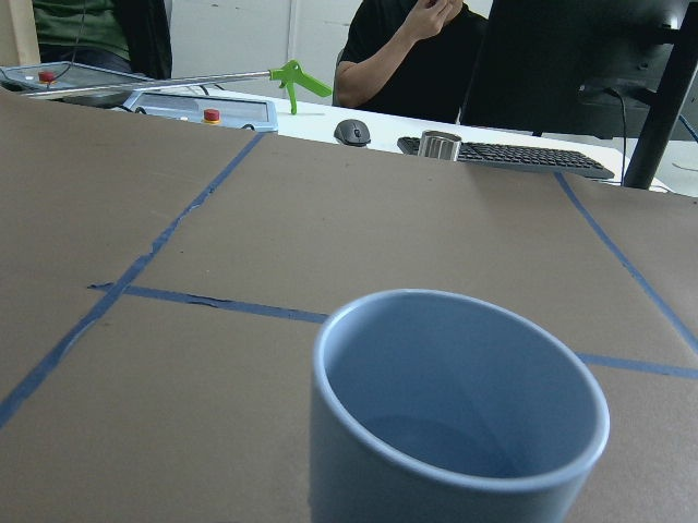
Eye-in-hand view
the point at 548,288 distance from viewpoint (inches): 16.0
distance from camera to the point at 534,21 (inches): 26.0
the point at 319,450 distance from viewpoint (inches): 5.1
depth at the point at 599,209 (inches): 23.2
